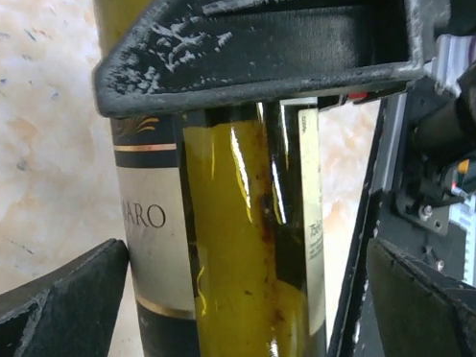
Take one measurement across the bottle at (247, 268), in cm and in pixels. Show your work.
Real size ≈ 6.0 cm
Edge pixels: (133, 279), (323, 261)
Size in pixels = sqrt((323 - 133)^2 + (279 - 261)^2) = 191 px
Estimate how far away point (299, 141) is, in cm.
11.9
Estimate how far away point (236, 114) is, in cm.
11.1
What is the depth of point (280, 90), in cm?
10.3
